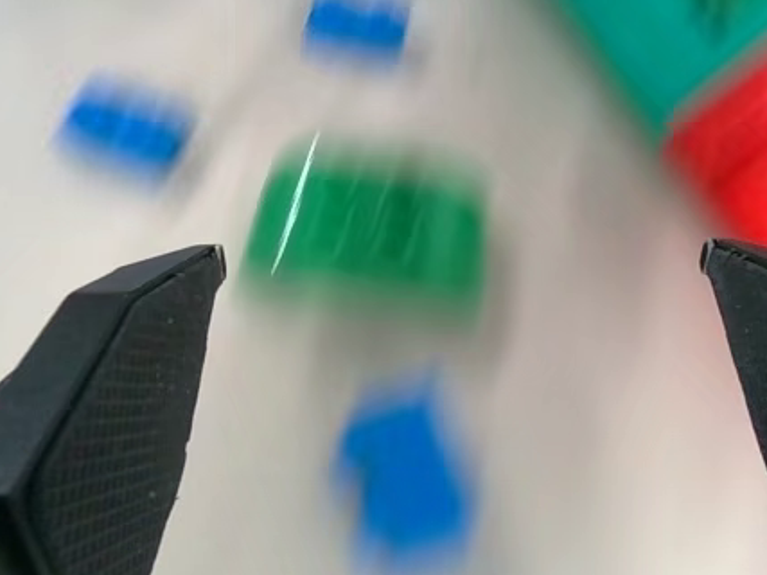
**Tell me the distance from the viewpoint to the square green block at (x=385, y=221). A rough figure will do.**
0.18 meters

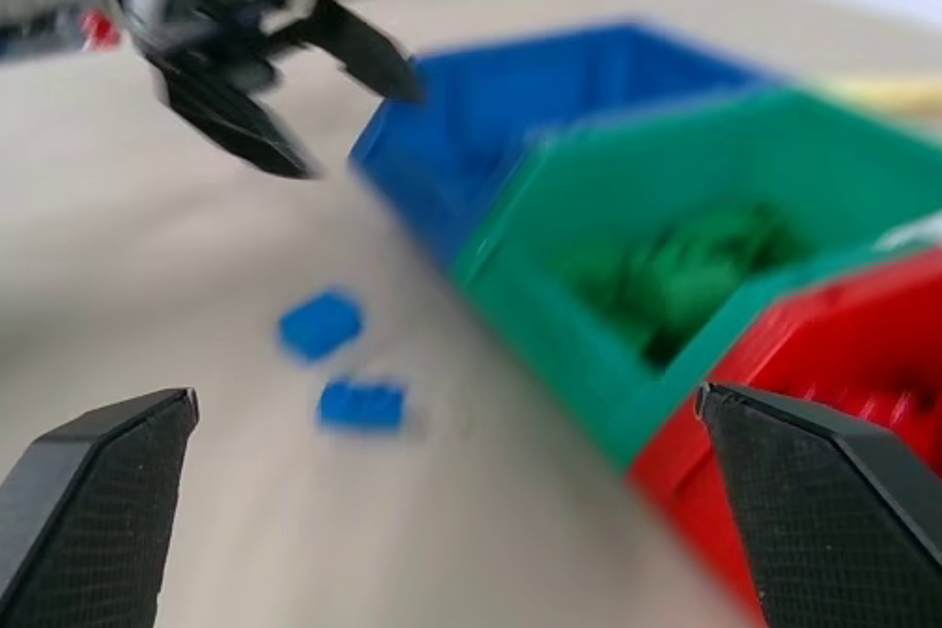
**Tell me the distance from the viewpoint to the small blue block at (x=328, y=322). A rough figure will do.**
0.31 meters

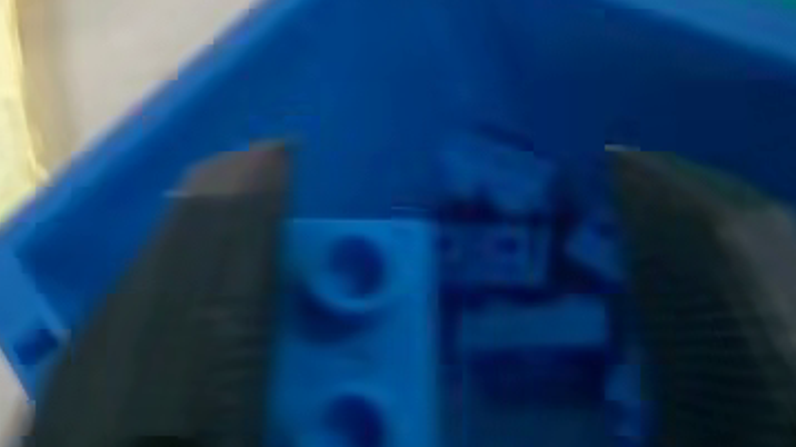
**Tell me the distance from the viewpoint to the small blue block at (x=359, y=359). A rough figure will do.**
0.09 meters

